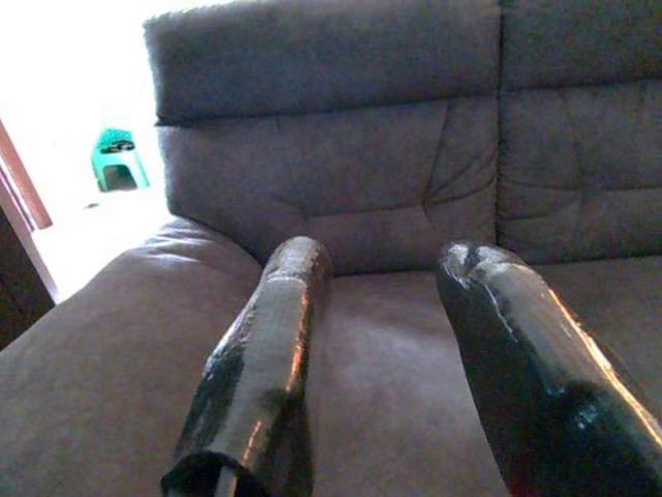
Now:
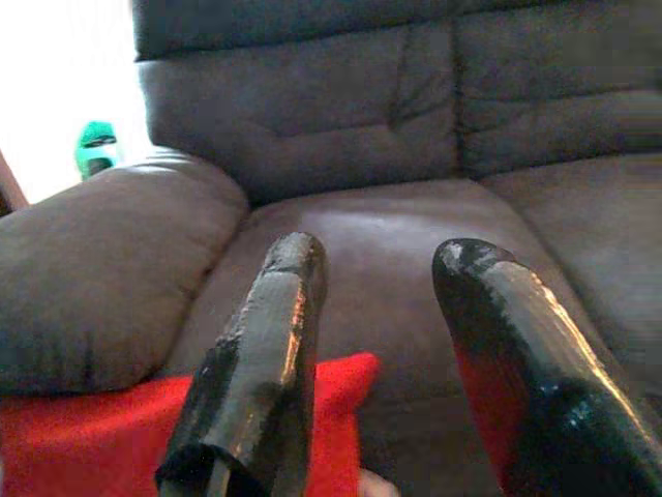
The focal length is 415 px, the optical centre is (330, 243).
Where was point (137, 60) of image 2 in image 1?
[157, 124]
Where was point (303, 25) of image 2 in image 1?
[335, 96]
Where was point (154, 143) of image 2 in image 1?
[172, 213]
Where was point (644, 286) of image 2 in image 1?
out of view
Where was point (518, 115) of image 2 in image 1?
[565, 205]
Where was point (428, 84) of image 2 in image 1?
[468, 166]
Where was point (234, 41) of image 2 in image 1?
[259, 110]
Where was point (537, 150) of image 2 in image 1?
[583, 244]
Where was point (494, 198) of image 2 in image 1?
hidden
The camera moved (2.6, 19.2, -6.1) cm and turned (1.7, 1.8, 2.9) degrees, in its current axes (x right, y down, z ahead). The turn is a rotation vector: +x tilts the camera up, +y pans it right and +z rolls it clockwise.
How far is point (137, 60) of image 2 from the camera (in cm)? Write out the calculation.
Match in image 1: (157, 124)
Lens distortion: small
Without the rotation = (157, 124) rotated by (-1.7, -1.8, -2.9) degrees = (137, 145)
Disparity in y = 145 - 60 = 85 px
Pixels from centre = 145 - 243 = -98 px
Depth = (focal length * move down - pixels from centre * move ahead) / disparity = (415 * 19.2 - (-98) * (-6.1)) / 85 = (7968 - 597.8) / 85 = 7370.2 / 85 = 86.7 cm
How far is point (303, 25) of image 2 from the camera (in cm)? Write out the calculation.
Match in image 1: (335, 96)
Lens distortion: small
Without the rotation = (335, 96) rotated by (-1.7, -1.8, -2.9) degrees = (315, 110)
Disparity in y = 110 - 25 = 85 px
Pixels from centre = 110 - 243 = -133 px
Depth = (focal length * move down - pixels from centre * move ahead) / disparity = (415 * 19.2 - (-133) * (-6.1)) / 85 = (7968 - 811.3) / 85 = 7156.7 / 85 = 84.2 cm
